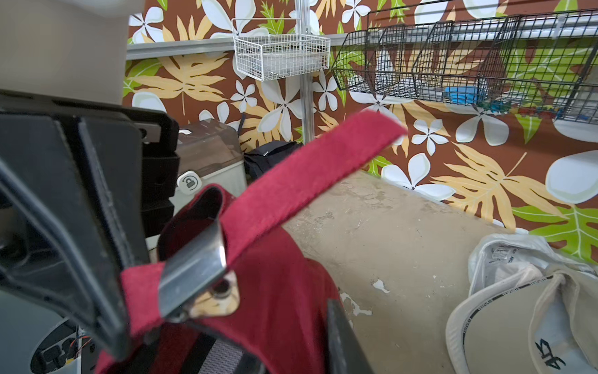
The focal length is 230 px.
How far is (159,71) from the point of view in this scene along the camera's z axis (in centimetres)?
60.7

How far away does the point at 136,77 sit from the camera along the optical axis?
22.92 inches

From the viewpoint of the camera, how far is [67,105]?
3.95 inches

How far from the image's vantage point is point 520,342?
29.5 cm

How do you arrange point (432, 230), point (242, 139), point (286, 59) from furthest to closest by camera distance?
point (242, 139), point (286, 59), point (432, 230)

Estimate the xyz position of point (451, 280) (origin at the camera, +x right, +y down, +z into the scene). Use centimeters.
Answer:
(29.4, 16.9, 44.4)

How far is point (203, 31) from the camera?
637 mm

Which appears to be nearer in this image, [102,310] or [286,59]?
[102,310]

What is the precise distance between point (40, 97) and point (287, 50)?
0.803 metres

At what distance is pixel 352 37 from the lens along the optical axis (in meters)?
0.672

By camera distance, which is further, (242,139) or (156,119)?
(242,139)

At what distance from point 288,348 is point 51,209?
0.266 feet

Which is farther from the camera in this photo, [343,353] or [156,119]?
[156,119]

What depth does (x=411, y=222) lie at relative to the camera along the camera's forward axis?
0.582m

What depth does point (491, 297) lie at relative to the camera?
302 mm

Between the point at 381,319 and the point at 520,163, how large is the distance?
44.6cm

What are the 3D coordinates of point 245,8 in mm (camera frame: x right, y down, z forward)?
(-162, -500, 682)

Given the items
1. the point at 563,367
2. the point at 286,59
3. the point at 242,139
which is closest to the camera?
the point at 563,367

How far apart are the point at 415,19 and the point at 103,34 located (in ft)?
2.186

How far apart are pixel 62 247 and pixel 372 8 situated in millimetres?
772

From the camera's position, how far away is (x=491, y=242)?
1.280ft

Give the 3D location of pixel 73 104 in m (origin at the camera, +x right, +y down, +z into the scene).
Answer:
(-0.100, -0.034, 0.102)

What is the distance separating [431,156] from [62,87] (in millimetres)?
731
